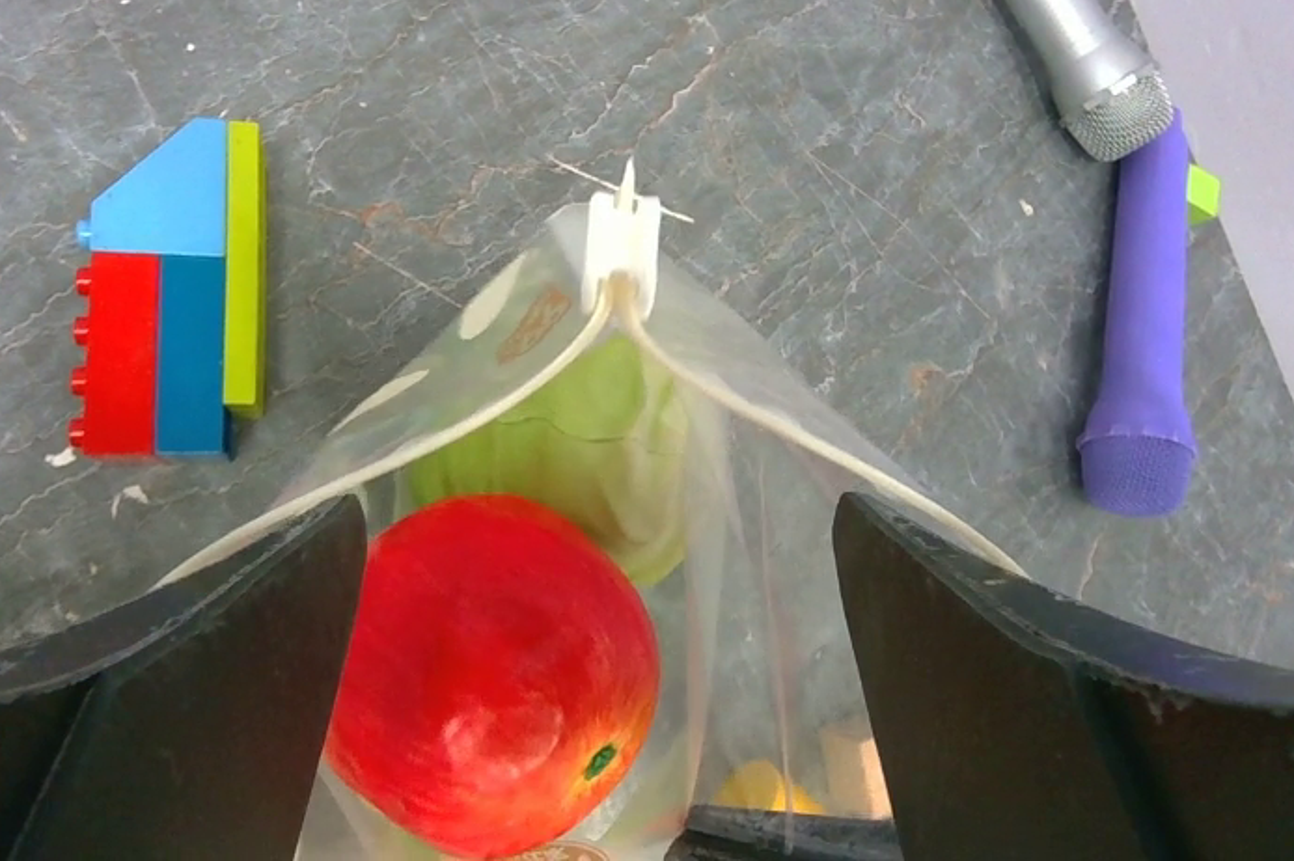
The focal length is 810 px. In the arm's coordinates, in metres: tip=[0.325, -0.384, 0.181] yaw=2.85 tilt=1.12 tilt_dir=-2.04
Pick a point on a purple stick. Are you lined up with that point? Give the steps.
Purple stick: at (1142, 340)
Going straight down, the gripper lands at: (453, 553)
Error right in the picture ≈ 0.331 m
Error up in the picture ≈ 0.104 m
Picture right, in the arm's axes = (cos(yaw), sin(yaw)) = (cos(2.85), sin(2.85)) = (-0.958, 0.287)
Picture up, in the arm's axes = (-sin(yaw), cos(yaw)) = (-0.287, -0.958)
Move = error right × picture right + error up × picture up = 0.331 × (-0.958, 0.287) + 0.104 × (-0.287, -0.958) = (-0.347, -0.005) m
Target = tip + move = (0.325, -0.384) + (-0.347, -0.005) = (-0.022, -0.389) m
Distance to move = √((-0.347)² + (-0.005)²) = 0.347 m
Lined up (within 0.02 m)? 0.347 ≥ 0.02, so no
